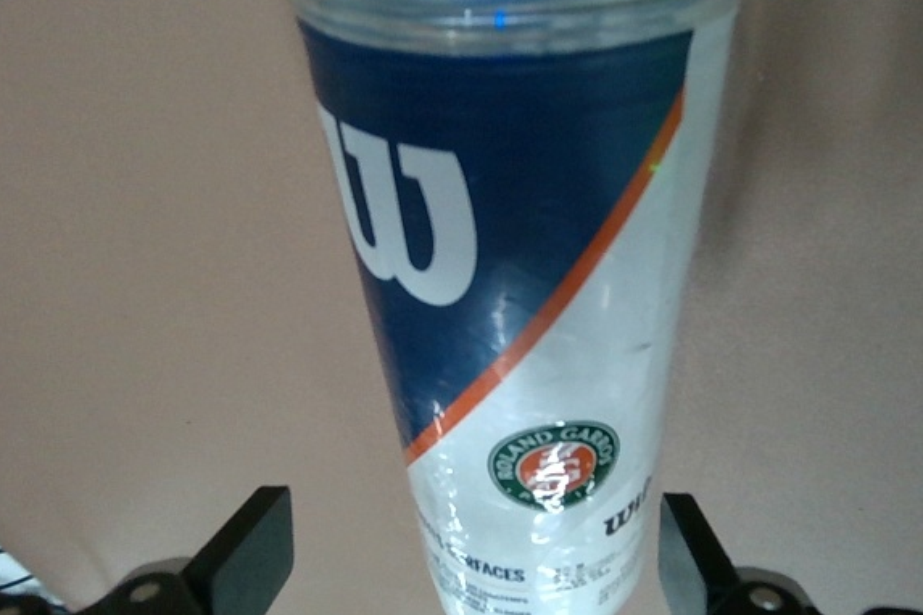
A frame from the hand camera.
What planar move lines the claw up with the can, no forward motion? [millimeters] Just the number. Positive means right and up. [+11, +99]
